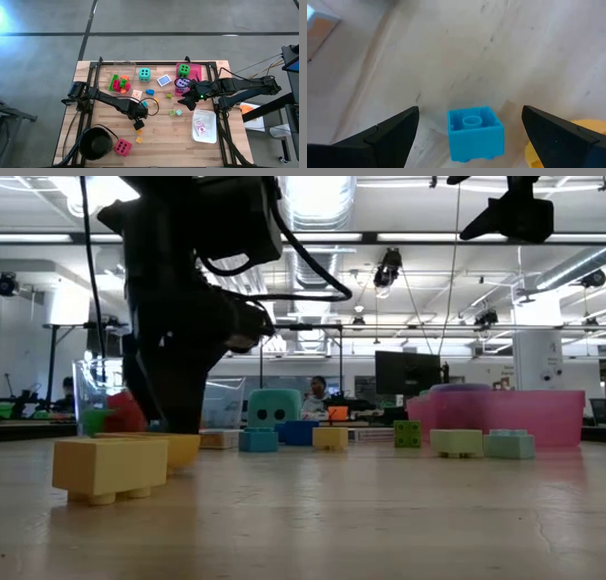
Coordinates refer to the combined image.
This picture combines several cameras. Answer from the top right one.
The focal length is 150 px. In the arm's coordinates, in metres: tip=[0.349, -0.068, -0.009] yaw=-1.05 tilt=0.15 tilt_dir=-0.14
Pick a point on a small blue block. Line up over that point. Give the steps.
Small blue block: at (475, 133)
Going straight down, the gripper lands at: (471, 111)
Gap right in the image ≈ -0.002 m
Gap up in the image ≈ -0.002 m
Image right, in the arm's axes = (cos(yaw), sin(yaw)) = (cos(-1.05), sin(-1.05)) = (0.498, -0.867)
Image up, in the arm's axes = (-sin(yaw), cos(yaw)) = (0.867, 0.498)
Move = gap right · image right + gap up · image up = -0.002 · (0.498, -0.867) + (-0.002) · (0.867, 0.498) = (-0.003, 0.001) m
Target = tip + move = (0.349, -0.068) + (-0.003, 0.001) = (0.346, -0.067) m
Length of the move = √((-0.003)² + 0.001²) = 0.003 m
Lined up already (within 0.02 m)? 0.003 < 0.02, so yes
